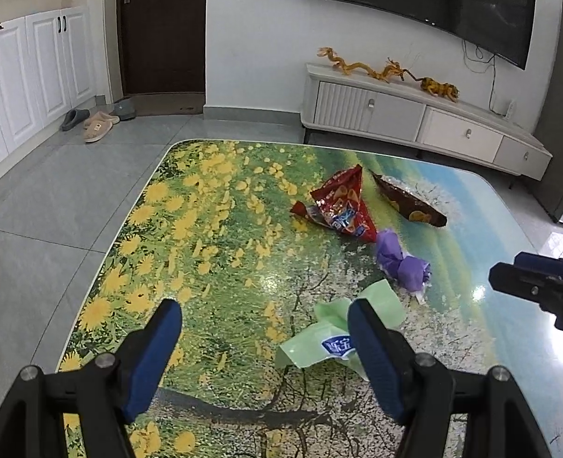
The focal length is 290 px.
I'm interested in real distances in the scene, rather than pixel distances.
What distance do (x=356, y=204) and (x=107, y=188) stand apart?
1.166 metres

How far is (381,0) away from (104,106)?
2.175 m

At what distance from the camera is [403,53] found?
51.83 inches

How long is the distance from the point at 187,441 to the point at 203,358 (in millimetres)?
64

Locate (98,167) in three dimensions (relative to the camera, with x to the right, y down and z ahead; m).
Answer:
(-0.917, -0.313, 1.206)

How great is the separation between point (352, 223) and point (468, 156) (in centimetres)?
161.9

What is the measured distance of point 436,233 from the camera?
12.57 inches

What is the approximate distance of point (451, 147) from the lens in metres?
1.404

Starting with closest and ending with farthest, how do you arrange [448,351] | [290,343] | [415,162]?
[290,343] < [448,351] < [415,162]

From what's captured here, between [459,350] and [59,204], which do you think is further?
[59,204]

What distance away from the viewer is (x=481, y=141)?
1.347 meters

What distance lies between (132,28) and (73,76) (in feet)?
2.130

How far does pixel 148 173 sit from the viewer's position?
119.2 cm

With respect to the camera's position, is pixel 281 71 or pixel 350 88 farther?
pixel 281 71

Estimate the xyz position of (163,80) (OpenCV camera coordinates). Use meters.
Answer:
(-0.989, -1.263, 2.039)

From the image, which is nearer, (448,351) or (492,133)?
(448,351)

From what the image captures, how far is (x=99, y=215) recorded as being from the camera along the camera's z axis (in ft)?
3.134

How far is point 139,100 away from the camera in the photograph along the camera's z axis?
1.960 meters

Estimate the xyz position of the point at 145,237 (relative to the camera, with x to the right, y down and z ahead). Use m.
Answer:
(-0.139, 0.009, 0.270)

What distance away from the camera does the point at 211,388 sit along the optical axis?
17.1 cm

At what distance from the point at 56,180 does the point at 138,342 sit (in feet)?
5.001

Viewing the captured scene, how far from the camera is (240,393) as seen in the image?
0.562ft

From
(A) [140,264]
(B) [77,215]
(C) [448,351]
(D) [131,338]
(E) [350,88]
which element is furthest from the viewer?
(E) [350,88]
